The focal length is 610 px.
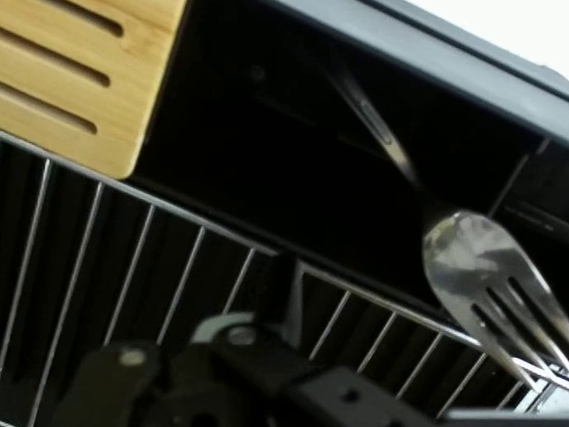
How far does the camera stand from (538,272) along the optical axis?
17.0 cm

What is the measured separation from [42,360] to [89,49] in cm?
24.3

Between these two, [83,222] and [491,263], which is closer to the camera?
[491,263]

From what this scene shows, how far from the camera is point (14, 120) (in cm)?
16.9

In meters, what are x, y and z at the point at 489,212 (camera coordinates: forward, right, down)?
(0.165, 0.057, 0.000)

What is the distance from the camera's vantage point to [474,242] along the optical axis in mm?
170

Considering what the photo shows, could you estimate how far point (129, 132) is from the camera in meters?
0.164

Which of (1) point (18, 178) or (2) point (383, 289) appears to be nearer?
(2) point (383, 289)

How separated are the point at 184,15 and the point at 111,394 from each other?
0.308ft

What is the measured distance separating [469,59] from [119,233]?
0.605 feet

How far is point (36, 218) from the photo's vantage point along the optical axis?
30.6 centimetres

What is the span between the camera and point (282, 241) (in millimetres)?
171

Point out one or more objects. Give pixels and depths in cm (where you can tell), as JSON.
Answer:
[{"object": "wire rack", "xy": [99, 181]}, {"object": "fork", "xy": [471, 253], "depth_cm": 17.0}, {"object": "black caddy", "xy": [426, 52]}, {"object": "slotted wooden lid", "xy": [30, 23], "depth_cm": 15.7}]

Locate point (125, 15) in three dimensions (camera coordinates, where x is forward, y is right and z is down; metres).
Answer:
(0.151, -0.038, -0.048)

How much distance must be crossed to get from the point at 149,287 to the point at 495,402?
0.190 m

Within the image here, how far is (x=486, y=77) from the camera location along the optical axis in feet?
0.615

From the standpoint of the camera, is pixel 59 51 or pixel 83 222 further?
pixel 83 222

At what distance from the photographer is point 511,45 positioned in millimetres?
314
